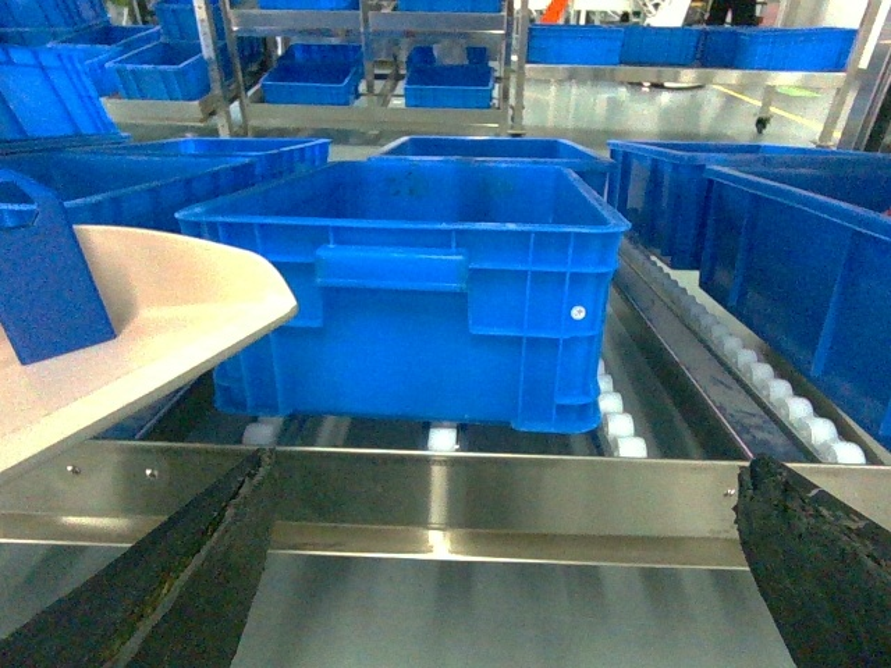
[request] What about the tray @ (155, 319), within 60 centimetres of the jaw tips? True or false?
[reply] true
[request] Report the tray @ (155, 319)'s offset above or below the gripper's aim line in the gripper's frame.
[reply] 7.3 centimetres down
